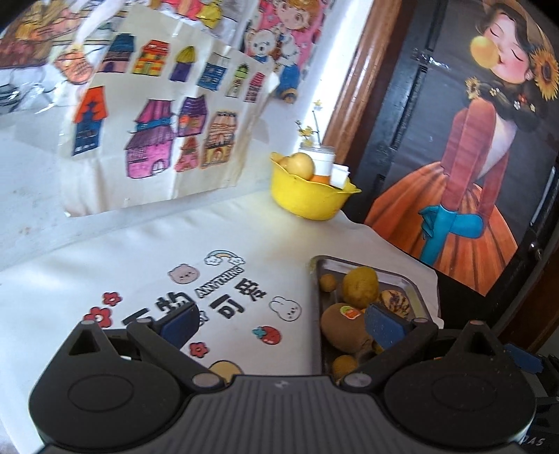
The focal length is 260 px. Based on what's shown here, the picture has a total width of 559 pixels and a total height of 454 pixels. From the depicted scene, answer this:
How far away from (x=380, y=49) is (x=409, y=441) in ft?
2.429

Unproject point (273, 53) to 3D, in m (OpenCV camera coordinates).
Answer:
(-0.015, -0.361, 0.399)

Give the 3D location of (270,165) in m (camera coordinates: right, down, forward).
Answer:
(-0.026, -0.188, 0.617)

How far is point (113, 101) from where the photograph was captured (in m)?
0.218

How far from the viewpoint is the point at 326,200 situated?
0.526 m

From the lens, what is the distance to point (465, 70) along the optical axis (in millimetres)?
552

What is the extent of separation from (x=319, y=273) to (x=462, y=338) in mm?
324

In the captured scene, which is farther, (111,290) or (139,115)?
(139,115)

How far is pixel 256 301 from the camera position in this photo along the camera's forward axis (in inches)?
12.14

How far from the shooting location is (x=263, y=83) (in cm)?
42.6

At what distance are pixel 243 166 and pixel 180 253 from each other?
0.890ft

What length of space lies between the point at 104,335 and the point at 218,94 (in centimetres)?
39.4

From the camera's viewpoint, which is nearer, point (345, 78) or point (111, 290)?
point (111, 290)

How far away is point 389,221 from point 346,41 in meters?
0.607

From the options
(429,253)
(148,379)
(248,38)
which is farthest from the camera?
(429,253)

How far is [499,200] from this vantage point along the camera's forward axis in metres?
0.656

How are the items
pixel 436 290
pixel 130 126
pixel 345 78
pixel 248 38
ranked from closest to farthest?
pixel 130 126 < pixel 248 38 < pixel 436 290 < pixel 345 78

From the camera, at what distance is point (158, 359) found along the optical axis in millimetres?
65

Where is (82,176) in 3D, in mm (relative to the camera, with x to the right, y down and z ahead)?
(-234, -77, 233)

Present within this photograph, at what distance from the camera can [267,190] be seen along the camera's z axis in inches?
25.53

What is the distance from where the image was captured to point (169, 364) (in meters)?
0.064

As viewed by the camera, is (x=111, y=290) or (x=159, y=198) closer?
(x=111, y=290)

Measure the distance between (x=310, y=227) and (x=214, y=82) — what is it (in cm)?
34.4
